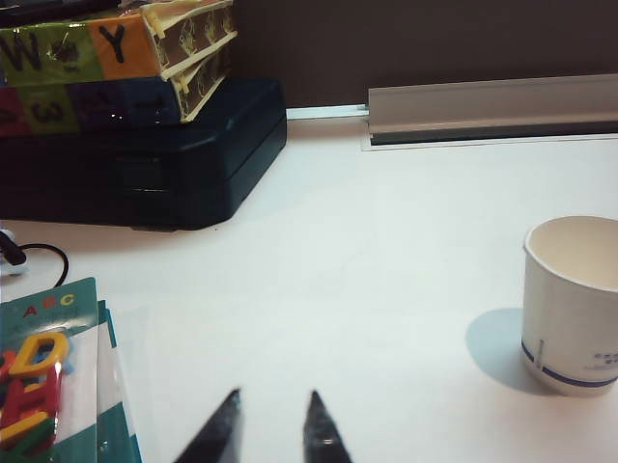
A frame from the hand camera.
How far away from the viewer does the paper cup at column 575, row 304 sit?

Its depth is about 8.5 in.

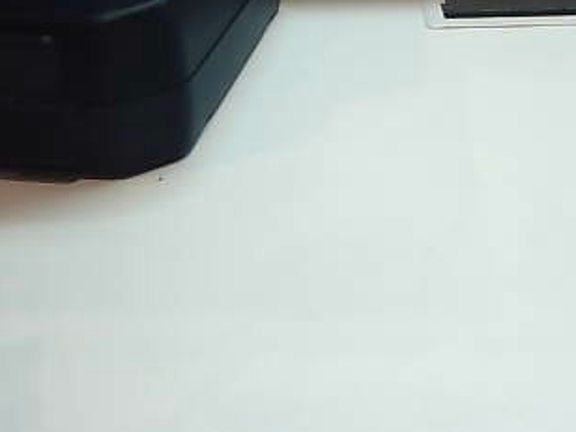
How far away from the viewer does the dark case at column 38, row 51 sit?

Its depth is about 16.0 in.

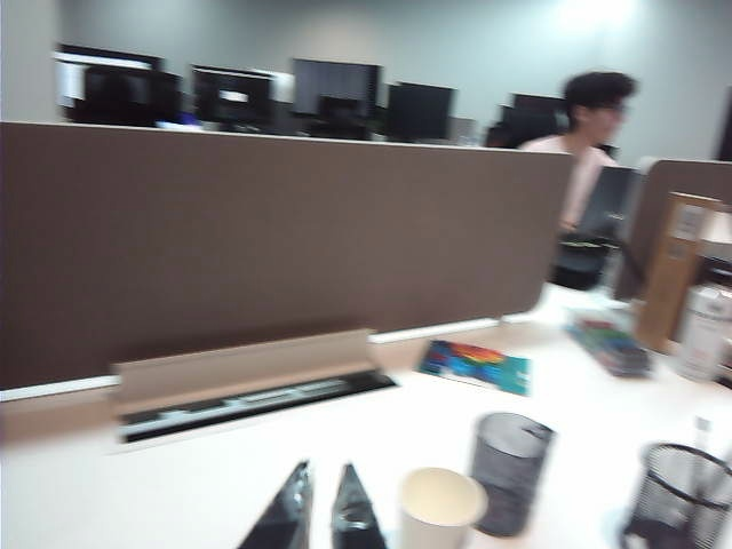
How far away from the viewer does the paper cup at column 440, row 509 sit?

Its depth is about 19.0 in.

